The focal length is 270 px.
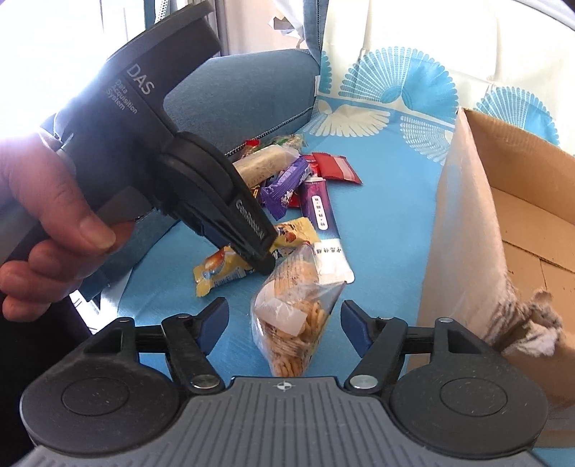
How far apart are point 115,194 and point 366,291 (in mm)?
217

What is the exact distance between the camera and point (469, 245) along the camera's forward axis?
0.121 m

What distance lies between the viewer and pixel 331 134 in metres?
0.499

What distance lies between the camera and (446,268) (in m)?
0.162

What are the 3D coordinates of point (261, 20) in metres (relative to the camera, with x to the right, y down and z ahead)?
(-0.085, -0.782, 0.713)

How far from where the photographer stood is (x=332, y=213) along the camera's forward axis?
0.989 ft

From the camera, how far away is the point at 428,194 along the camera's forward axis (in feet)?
1.158

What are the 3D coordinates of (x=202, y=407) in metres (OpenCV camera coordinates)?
(-0.018, 0.035, 0.047)

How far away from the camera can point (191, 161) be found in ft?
0.377

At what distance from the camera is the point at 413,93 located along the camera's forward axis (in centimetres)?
47.4

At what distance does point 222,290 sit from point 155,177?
14.4 cm

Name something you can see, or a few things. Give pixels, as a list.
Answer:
- clear cracker bag [298, 305]

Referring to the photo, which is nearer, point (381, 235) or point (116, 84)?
point (116, 84)

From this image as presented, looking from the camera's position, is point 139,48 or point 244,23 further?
point 244,23

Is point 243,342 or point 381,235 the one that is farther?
point 381,235

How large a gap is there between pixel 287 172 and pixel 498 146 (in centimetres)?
30.2

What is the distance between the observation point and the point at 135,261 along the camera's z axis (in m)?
0.257

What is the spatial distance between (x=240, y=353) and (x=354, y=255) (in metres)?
0.151
